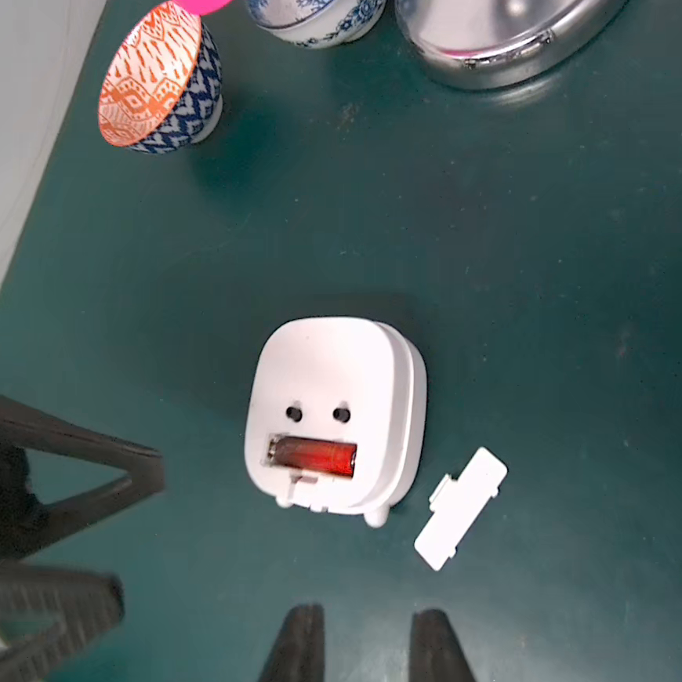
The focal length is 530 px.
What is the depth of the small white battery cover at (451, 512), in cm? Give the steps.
Physical span ≈ 5.9 cm
Opposite edges: (421, 556), (492, 454)
Span in the image = √((492 - 421)² + (556 - 454)²) = 124 px
Depth = focal length × physical span / span in the image = 530 × 5.9 / 124 = 25.2 cm
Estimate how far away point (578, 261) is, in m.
0.261
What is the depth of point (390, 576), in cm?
26.5
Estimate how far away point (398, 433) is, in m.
0.253
